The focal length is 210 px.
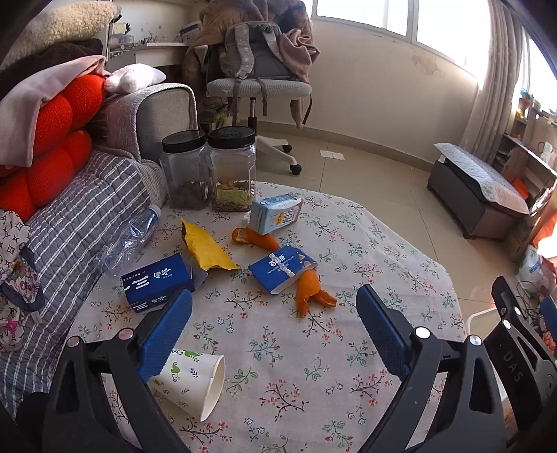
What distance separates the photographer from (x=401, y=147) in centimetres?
150.6

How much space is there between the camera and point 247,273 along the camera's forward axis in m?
0.340

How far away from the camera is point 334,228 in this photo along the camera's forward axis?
0.431 meters

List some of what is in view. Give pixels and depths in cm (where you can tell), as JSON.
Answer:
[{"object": "light blue carton", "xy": [277, 213], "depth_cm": 36.0}, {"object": "tipped paper cup", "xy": [193, 382], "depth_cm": 16.7}, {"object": "dark blue box", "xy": [157, 282], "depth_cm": 26.4}, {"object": "torn blue packet", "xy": [282, 268], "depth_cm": 32.8}, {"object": "floral tablecloth", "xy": [296, 348], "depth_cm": 25.1}, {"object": "crushed clear bottle", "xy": [129, 237]}]

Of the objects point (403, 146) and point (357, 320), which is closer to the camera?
point (357, 320)

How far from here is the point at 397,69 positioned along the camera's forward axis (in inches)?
43.02

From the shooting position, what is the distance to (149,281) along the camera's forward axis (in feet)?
0.861

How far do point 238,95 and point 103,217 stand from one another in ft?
2.344

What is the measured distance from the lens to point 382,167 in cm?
139.4

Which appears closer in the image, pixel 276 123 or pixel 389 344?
pixel 389 344

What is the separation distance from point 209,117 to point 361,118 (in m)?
1.209

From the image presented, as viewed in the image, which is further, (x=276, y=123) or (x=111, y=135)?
(x=276, y=123)

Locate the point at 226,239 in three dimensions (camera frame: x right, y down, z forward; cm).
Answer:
(-8.9, 1.5, 39.1)

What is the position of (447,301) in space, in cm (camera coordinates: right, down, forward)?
(32.0, 13.1, 28.4)

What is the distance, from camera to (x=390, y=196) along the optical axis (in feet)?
3.583

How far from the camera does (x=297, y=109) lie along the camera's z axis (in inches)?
45.02

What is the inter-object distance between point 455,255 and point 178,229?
1.146 m

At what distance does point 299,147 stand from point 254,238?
1.297 meters
